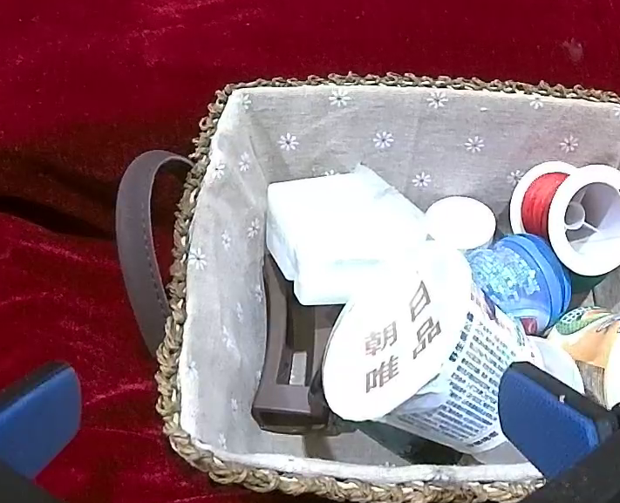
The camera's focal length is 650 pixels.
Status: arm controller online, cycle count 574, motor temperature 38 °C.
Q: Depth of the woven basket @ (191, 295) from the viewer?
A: Approximately 9.4 inches.
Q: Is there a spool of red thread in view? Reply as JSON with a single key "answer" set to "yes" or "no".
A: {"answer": "yes"}
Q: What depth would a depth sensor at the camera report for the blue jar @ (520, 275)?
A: Approximately 11.4 inches.
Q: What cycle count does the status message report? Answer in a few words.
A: 574 cycles
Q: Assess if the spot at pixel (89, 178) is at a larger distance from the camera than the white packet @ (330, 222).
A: Yes.
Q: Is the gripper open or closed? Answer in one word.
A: Open
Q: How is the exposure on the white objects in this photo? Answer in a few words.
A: Very bright, partly washed out
